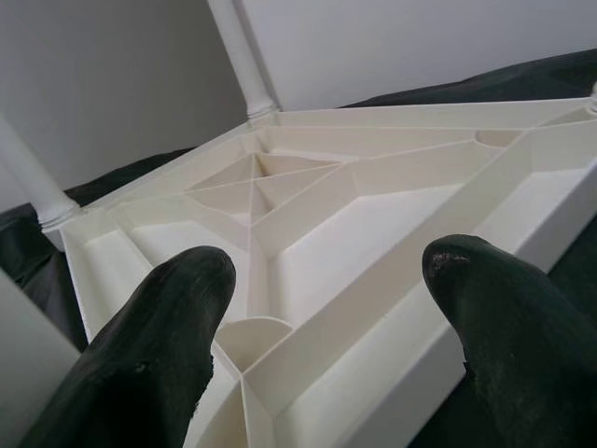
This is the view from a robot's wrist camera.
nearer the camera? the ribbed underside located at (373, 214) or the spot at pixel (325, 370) I'd say the spot at pixel (325, 370).
